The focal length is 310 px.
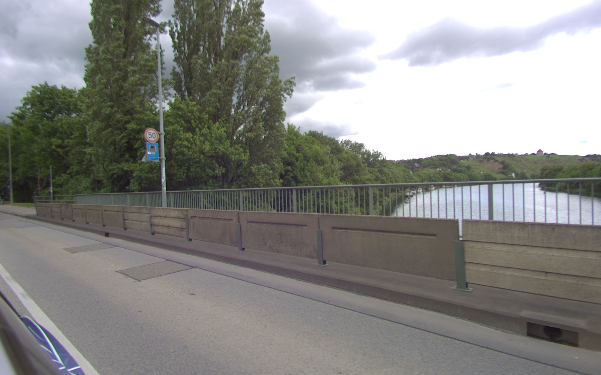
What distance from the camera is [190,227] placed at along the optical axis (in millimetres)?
7790

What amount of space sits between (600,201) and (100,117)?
36627mm

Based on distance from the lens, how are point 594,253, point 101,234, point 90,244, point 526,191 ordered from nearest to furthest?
point 594,253 → point 526,191 → point 90,244 → point 101,234

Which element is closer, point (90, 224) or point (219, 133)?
point (90, 224)

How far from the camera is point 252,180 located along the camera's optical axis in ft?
90.5

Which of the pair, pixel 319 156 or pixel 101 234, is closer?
pixel 101 234

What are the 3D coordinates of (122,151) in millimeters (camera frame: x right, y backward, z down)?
(-15006, -27086, -2960)

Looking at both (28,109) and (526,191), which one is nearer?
(526,191)

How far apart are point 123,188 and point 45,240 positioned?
687 inches

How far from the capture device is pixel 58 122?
35.6m

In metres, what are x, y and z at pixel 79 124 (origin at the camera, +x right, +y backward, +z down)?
(-22.90, -33.08, -6.39)

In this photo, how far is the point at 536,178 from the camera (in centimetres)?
534

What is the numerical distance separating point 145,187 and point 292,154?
24.8 meters

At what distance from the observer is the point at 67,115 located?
40104mm

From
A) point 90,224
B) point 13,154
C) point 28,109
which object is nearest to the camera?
point 90,224

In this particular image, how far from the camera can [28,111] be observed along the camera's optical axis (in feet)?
121

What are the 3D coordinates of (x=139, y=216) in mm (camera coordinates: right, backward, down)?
(-4918, -9798, 910)

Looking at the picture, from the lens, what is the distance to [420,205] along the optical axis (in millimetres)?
6718

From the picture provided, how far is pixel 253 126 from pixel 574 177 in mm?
29375

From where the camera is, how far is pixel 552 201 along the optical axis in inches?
208

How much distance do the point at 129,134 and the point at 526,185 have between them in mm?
28001

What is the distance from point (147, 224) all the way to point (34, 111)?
41012mm

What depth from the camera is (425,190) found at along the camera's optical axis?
6.54m
